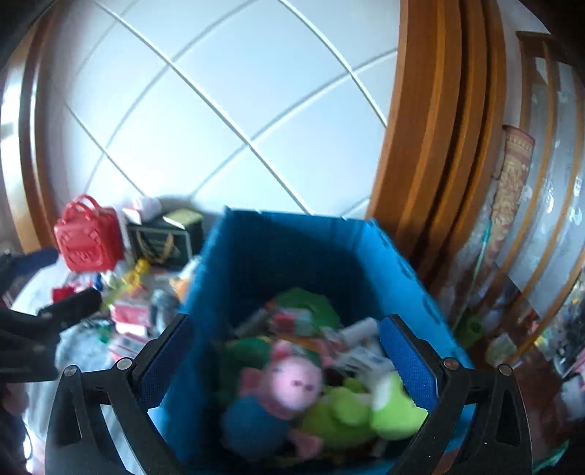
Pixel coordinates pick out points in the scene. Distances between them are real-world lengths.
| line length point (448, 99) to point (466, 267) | 74.5 centimetres |
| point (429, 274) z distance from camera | 88.5 centimetres |
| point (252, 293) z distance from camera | 69.2 centimetres |
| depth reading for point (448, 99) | 45.0 centimetres |
